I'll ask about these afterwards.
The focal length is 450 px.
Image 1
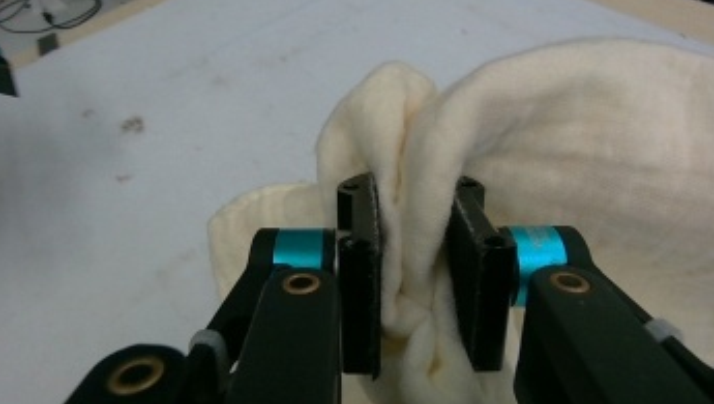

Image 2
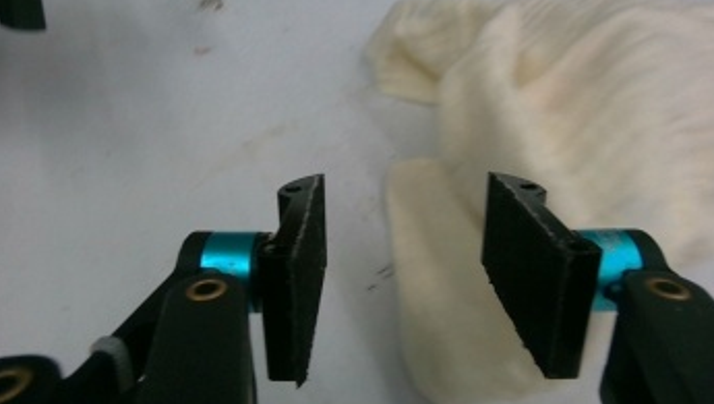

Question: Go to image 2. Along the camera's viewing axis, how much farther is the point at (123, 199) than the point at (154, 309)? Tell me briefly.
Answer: 14.0 cm more distance.

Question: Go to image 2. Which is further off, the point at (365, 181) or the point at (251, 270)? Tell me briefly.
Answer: Farther: the point at (365, 181)

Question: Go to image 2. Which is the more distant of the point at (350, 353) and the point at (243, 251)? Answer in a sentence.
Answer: It would be the point at (350, 353).

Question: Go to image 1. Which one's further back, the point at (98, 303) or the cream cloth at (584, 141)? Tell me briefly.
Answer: The point at (98, 303), I'd say.

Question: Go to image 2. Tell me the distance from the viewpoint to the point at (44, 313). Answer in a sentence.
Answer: It's roughly 18.1 cm from the lens.

